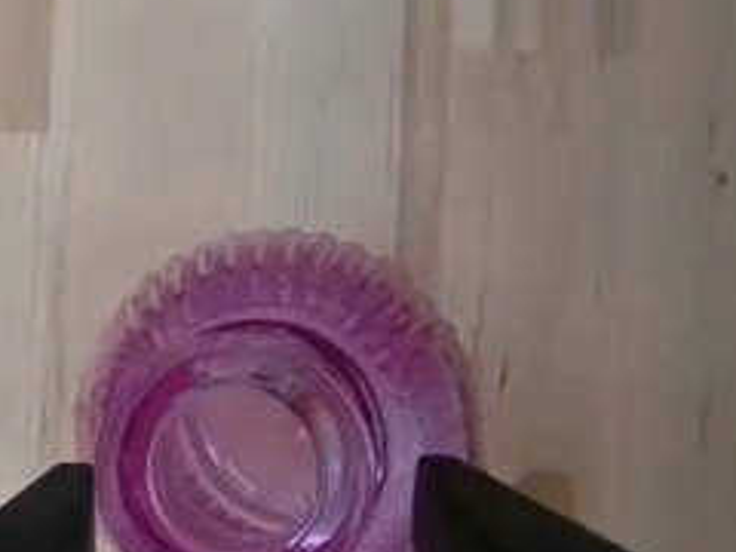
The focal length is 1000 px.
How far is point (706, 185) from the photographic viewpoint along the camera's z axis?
23.3cm

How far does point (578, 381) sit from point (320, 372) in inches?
4.41

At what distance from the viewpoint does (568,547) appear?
86 millimetres

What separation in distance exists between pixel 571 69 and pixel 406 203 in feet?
0.150

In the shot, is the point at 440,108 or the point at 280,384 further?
the point at 440,108

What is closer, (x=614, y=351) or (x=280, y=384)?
(x=280, y=384)

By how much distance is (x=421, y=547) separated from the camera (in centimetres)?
10.3

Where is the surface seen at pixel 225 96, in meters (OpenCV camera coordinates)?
(-0.034, -0.042, 0.236)

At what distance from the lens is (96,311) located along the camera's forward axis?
0.233 m

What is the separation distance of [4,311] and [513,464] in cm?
12.5

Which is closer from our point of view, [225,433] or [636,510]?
[225,433]

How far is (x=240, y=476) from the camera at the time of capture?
128 mm

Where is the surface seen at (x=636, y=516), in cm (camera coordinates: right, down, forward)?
(5.7, 5.3, 22.9)

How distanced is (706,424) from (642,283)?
33 mm

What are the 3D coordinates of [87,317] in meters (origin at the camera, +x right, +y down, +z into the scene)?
(-0.067, 0.010, 0.233)

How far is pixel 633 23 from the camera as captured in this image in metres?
0.236

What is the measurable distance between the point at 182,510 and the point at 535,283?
0.125m

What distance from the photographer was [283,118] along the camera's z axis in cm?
23.5

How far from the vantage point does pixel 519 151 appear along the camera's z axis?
23.4 cm

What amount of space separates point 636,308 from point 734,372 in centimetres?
2.4

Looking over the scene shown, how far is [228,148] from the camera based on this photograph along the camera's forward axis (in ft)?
0.770
